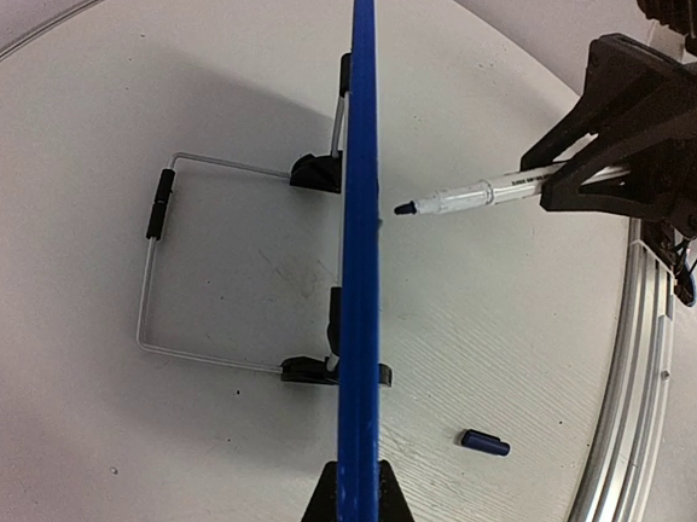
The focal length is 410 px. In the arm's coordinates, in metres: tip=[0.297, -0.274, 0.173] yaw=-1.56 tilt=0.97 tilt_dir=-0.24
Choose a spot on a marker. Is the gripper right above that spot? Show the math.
Marker: pixel (515, 185)
Going straight down, the gripper lands at: (273, 465)
Gap right in the image ≈ 0.053 m
Gap up in the image ≈ 0.092 m
Image right, in the arm's axes = (cos(yaw), sin(yaw)) = (cos(-1.56), sin(-1.56)) = (0.011, -1.000)
Image up, in the arm's axes = (-sin(yaw), cos(yaw)) = (1.000, 0.011)
Move = gap right × image right + gap up × image up = 0.053 × (0.011, -1.000) + 0.092 × (1.000, 0.011) = (0.093, -0.052) m
Target = tip + move = (0.297, -0.274) + (0.093, -0.052) = (0.390, -0.326) m
Length of the move = √(0.093² + (-0.052)²) = 0.107 m
Lined up (within 0.02 m)? 0.107 ≥ 0.02, so no
